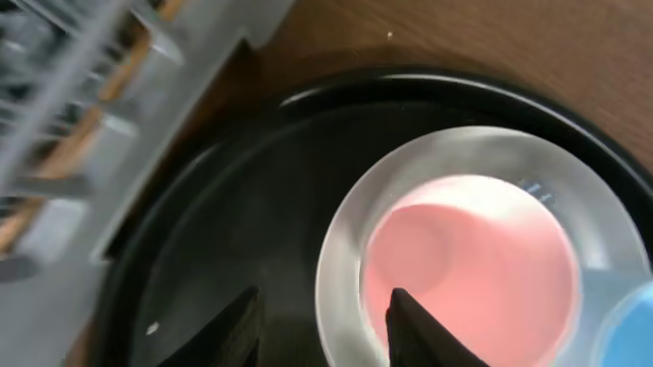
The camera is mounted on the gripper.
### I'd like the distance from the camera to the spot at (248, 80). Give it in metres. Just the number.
0.220

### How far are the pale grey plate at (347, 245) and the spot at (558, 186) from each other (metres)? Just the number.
0.137

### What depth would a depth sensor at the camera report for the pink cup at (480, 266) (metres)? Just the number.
0.206

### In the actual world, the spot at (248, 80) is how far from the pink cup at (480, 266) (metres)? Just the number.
0.192

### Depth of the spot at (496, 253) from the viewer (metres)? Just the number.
0.207

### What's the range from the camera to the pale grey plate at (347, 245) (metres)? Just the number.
0.199

